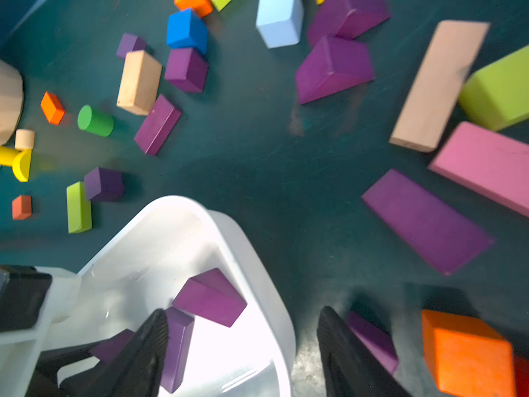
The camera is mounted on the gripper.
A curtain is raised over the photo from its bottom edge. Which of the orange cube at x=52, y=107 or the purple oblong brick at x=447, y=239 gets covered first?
The purple oblong brick.
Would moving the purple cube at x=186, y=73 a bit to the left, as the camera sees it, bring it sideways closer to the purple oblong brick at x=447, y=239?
No.
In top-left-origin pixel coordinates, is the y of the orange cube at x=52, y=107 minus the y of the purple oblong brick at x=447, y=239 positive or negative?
Negative.
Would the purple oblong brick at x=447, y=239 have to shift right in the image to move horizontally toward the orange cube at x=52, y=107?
No.
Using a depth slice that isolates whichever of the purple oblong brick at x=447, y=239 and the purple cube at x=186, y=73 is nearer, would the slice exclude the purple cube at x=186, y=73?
Yes.
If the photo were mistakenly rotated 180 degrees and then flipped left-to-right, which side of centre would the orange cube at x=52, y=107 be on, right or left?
Left.
